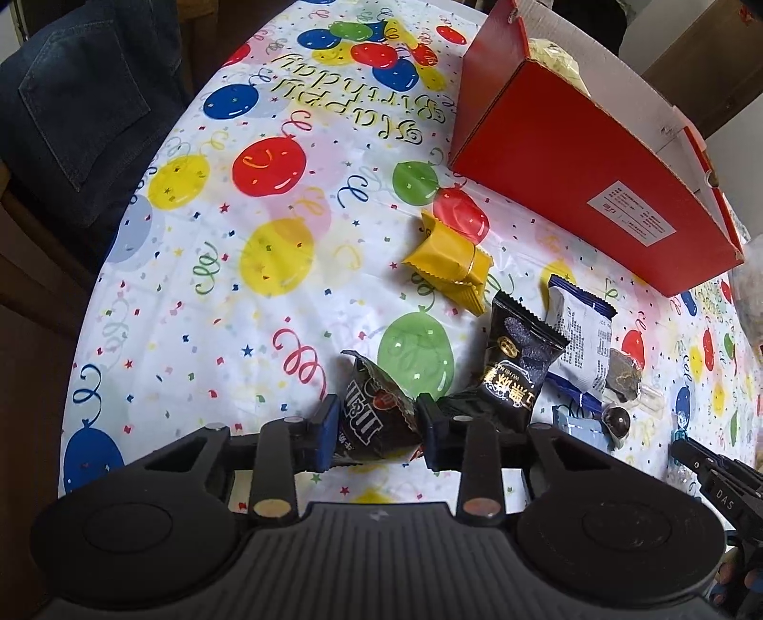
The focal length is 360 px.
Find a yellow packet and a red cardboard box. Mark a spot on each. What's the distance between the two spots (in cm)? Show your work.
Yellow packet: at (448, 261), depth ≈ 18.7 cm
Red cardboard box: at (613, 166), depth ≈ 18.0 cm
Difference across the image ≈ 13.5 cm
Depth difference = 18.7 - 18.0 = 0.7 cm
Straight-line distance = sqrt(difference across the image^2 + depth difference^2) = sqrt(13.5^2 + 0.7^2) = 13.5 cm
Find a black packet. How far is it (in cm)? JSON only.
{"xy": [523, 345], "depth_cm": 17.9}
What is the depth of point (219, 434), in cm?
9.0
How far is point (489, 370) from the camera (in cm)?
17.0
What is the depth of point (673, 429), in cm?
23.8
